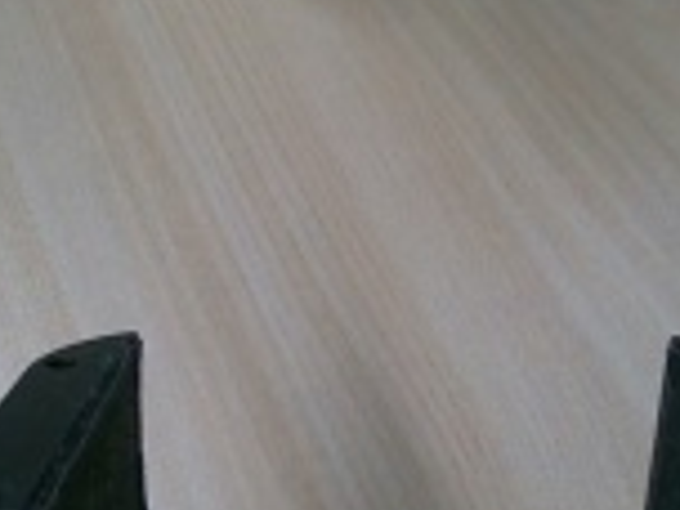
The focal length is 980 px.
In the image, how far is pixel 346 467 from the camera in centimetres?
16.3

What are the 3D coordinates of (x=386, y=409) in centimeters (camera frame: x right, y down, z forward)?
(0.8, 2.7, 16.7)

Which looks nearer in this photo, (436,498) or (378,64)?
(436,498)

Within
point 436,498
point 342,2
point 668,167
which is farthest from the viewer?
point 342,2

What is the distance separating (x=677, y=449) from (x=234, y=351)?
0.094 m

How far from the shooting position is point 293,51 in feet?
0.658

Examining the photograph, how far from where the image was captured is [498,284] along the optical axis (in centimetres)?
17.5

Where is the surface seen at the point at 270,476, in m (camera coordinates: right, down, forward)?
(-0.012, 0.038, 0.163)

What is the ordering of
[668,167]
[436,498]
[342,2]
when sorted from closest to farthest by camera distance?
[436,498] → [668,167] → [342,2]

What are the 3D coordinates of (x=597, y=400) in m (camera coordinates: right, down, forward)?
(0.043, 0.025, 0.164)

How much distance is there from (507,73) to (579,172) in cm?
2.5

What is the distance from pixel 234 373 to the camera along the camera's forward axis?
0.564ft

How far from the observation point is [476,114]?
7.50 inches

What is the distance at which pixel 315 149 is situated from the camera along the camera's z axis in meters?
0.190

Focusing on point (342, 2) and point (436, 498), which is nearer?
point (436, 498)

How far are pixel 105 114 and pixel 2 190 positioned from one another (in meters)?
0.026

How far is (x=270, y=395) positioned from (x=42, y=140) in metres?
0.073

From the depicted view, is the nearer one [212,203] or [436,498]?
[436,498]

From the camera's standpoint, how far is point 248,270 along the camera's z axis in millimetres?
180

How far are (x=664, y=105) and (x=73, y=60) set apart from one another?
0.118 meters

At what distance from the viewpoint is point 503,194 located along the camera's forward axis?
0.599ft

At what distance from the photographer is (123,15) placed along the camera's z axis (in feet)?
0.684

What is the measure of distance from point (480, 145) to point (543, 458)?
61 millimetres
